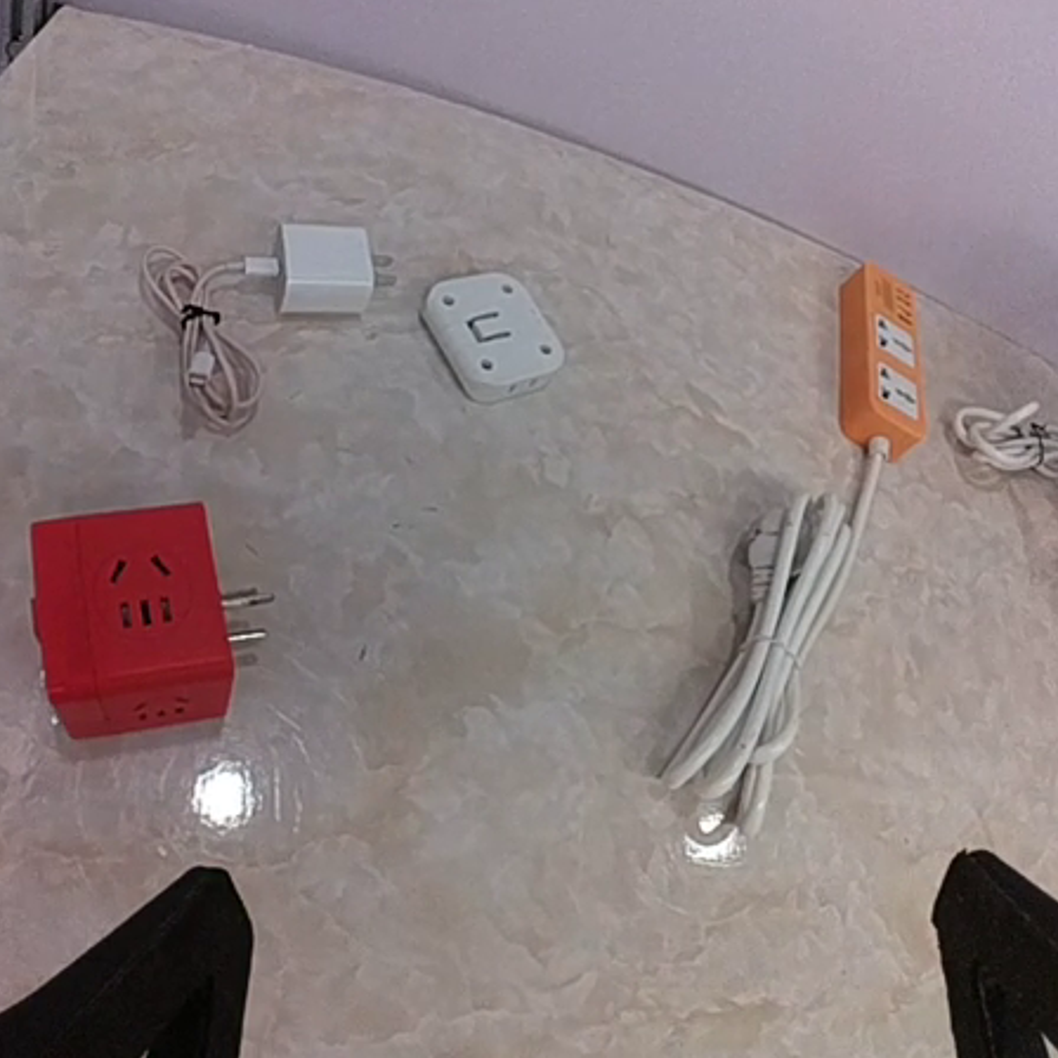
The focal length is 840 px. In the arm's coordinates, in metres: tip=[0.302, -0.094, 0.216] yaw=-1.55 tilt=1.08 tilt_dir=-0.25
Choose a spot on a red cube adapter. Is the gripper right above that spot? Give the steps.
Red cube adapter: at (128, 608)
Where the gripper would land: (322, 940)
Gap right in the image ≈ -0.078 m
Gap up in the image ≈ 0.087 m
Image right, in the arm's axes = (cos(yaw), sin(yaw)) = (cos(-1.55), sin(-1.55)) = (0.021, -1.000)
Image up, in the arm's axes = (-sin(yaw), cos(yaw)) = (1.000, 0.021)
Move = gap right * image right + gap up * image up = -0.078 * (0.021, -1.000) + 0.087 * (1.000, 0.021) = (0.085, 0.080) m
Target = tip + move = (0.302, -0.094) + (0.085, 0.080) = (0.387, -0.014) m
Distance to move = sqrt(0.085^2 + 0.080^2) = 0.117 m
Lined up (within 0.02 m)? 0.117 >= 0.02, so no
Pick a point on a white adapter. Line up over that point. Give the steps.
White adapter: at (490, 329)
Where the gripper would land: (322, 940)
Gap right in the image ≈ 0.044 m
Gap up in the image ≈ 0.275 m
Image right, in the arm's axes = (cos(yaw), sin(yaw)) = (cos(-1.55), sin(-1.55)) = (0.021, -1.000)
Image up, in the arm's axes = (-sin(yaw), cos(yaw)) = (1.000, 0.021)
Move = gap right * image right + gap up * image up = 0.044 * (0.021, -1.000) + 0.275 * (1.000, 0.021) = (0.276, -0.038) m
Target = tip + move = (0.302, -0.094) + (0.276, -0.038) = (0.578, -0.132) m
Distance to move = sqrt(0.276^2 + (-0.038)^2) = 0.279 m
Lined up already (within 0.02 m)? 0.279 >= 0.02, so no
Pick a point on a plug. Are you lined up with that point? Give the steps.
Plug: at (327, 265)
Where the gripper would land: (322, 940)
Gap right in the image ≈ -0.040 m
Gap up in the image ≈ 0.276 m
Image right, in the arm's axes = (cos(yaw), sin(yaw)) = (cos(-1.55), sin(-1.55)) = (0.021, -1.000)
Image up, in the arm's axes = (-sin(yaw), cos(yaw)) = (1.000, 0.021)
Move = gap right * image right + gap up * image up = -0.040 * (0.021, -1.000) + 0.276 * (1.000, 0.021) = (0.275, 0.046) m
Target = tip + move = (0.302, -0.094) + (0.275, 0.046) = (0.577, -0.048) m
Distance to move = sqrt(0.275^2 + 0.046^2) = 0.279 m
Lined up (within 0.02 m)? 0.279 >= 0.02, so no
